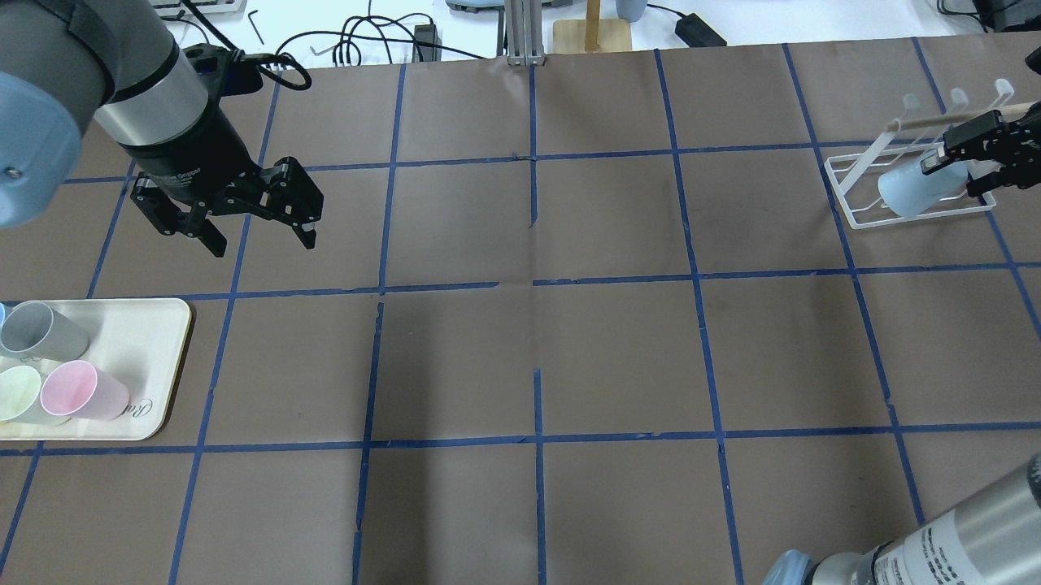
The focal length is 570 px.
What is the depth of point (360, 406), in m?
0.82
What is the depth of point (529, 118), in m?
1.02
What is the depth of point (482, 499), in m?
0.76
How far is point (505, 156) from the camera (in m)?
0.99
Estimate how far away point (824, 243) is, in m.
0.89
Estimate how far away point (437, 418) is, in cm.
80.3
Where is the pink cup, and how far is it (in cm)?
(74, 387), 80.8 cm
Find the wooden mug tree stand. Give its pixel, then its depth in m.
(593, 33), 1.142 m
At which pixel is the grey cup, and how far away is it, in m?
(32, 329), 0.843 m
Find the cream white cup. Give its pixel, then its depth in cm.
(21, 387), 80.5 cm
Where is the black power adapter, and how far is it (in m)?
(695, 32), 1.157 m
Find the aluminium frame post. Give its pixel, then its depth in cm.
(523, 19), 97.2 cm
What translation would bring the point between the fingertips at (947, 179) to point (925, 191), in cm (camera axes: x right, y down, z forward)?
-2.0, 1.4, 1.2
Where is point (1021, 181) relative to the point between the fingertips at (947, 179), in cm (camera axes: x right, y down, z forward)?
7.4, 0.9, -2.8
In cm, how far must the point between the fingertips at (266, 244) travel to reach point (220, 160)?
14.1
